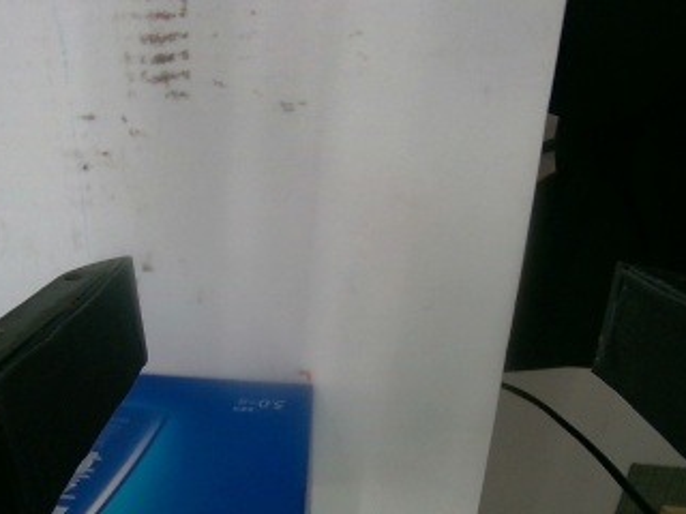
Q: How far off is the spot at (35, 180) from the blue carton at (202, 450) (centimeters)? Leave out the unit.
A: 20.4
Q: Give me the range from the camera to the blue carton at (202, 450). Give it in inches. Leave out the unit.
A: 10.4
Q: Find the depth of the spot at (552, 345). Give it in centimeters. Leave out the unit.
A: 47.1
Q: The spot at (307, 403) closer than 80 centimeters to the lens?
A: yes
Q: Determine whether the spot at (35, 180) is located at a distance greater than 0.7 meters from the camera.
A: no
